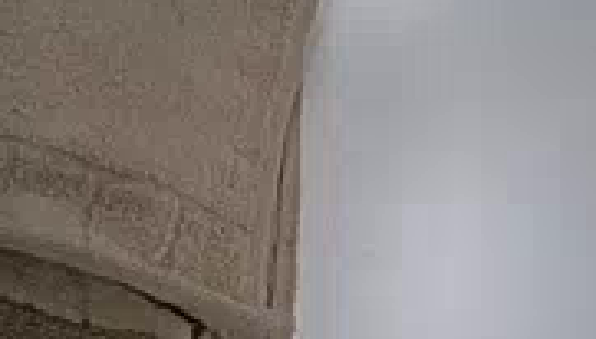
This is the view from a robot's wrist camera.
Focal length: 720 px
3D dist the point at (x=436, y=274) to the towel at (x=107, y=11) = 17 cm.
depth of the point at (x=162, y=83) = 28 cm.
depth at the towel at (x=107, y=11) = 28 cm.
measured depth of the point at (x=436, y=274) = 30 cm.
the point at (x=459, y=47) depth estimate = 40 cm.
